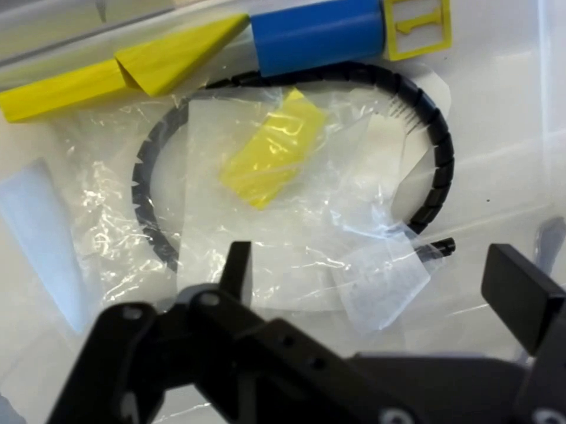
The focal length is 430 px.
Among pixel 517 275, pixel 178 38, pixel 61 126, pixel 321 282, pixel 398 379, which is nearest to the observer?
pixel 398 379

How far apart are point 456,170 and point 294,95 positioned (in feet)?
0.372

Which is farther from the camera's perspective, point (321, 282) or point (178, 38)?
point (321, 282)

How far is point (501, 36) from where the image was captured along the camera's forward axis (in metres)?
0.239

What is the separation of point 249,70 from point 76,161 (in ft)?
0.369

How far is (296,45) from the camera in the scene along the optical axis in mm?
210

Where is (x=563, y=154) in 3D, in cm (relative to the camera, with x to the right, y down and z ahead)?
(17.3, -3.5, 26.6)

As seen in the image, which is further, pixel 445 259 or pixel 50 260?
pixel 445 259

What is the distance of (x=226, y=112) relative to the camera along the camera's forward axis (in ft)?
0.793

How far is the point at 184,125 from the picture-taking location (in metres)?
0.247

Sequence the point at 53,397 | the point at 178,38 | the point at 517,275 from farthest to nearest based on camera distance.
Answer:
the point at 53,397 > the point at 178,38 > the point at 517,275

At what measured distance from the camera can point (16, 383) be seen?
317 mm

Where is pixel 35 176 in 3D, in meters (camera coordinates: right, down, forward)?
(-0.137, -0.020, 0.240)

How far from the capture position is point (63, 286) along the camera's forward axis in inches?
9.78

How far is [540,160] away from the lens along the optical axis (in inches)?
10.50

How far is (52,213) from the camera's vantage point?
0.812ft

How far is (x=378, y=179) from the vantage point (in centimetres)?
26.3

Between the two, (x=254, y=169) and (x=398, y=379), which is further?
(x=254, y=169)

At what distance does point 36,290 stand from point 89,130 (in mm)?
120

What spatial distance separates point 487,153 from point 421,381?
8.41 inches

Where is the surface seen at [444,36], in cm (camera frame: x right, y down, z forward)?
(7.9, -8.7, 21.3)

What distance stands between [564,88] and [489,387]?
0.760 feet

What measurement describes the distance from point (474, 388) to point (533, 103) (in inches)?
8.79
